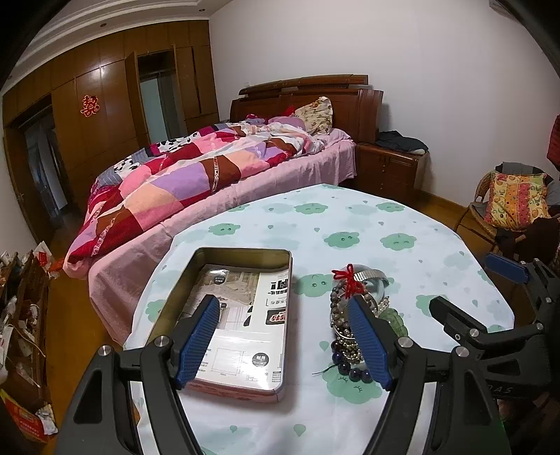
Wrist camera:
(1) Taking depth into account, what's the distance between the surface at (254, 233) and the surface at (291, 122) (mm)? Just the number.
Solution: 1522
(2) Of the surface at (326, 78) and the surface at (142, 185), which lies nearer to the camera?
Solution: surface at (142, 185)
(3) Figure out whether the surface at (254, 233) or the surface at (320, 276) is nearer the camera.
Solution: surface at (320, 276)
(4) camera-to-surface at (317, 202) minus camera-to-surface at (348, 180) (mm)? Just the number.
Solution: -1214
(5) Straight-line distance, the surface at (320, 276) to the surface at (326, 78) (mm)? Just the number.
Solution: 2026
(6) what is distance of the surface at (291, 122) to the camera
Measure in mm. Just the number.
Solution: 1584
